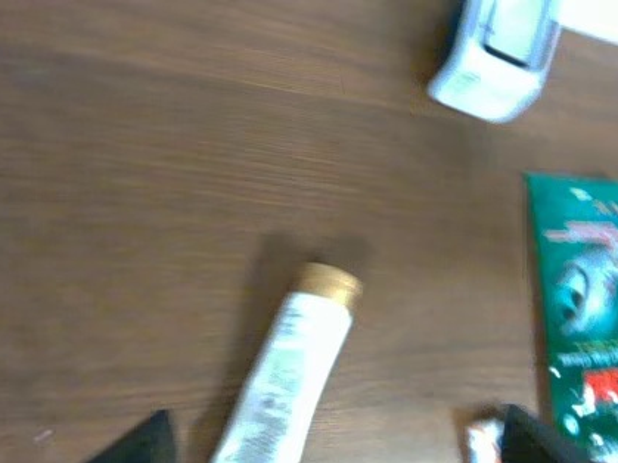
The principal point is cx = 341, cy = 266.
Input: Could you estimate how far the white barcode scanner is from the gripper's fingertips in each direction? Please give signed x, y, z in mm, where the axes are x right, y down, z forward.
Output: (139, -205, 346)
